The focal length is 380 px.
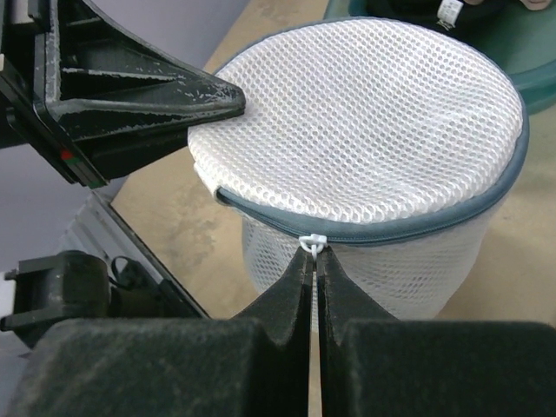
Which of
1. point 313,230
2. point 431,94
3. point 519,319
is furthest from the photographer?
point 519,319

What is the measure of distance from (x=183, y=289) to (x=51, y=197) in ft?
1.002

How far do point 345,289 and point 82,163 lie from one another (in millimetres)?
154

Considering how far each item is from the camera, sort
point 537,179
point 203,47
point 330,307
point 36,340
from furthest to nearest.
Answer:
point 203,47 > point 36,340 > point 537,179 > point 330,307

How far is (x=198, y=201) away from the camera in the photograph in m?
0.512

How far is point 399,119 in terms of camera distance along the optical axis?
0.555 feet

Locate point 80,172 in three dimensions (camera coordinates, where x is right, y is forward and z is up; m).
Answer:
(-0.098, 0.200, 0.018)

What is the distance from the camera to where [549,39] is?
1.042 feet

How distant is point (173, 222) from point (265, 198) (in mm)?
400

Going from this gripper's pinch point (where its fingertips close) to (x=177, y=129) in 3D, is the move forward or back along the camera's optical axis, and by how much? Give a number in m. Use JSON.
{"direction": "forward", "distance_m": 0.041}

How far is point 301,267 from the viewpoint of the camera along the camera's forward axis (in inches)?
4.56

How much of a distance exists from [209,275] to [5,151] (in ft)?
1.165

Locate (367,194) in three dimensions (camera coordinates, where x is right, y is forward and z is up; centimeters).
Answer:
(3.4, 14.1, 0.5)

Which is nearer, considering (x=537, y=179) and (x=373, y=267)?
(x=373, y=267)

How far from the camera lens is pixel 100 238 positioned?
0.601m

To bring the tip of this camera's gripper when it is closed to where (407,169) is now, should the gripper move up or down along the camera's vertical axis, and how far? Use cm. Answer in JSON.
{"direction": "up", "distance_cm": 3.3}

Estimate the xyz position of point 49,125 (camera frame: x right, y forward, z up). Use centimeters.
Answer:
(-9.6, 17.1, 3.5)

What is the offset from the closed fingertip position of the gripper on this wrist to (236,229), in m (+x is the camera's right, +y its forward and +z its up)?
(-0.062, 0.304, -0.008)

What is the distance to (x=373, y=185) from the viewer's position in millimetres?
145

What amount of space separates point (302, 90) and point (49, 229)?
1.973 ft

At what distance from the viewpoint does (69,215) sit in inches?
25.87

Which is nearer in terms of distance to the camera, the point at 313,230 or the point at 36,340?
the point at 313,230

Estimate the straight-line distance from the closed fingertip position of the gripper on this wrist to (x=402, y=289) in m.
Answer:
0.046

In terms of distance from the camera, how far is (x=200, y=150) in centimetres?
17.4

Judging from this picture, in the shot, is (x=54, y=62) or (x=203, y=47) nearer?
(x=54, y=62)

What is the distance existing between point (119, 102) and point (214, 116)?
0.041 meters

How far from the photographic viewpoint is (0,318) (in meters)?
0.339
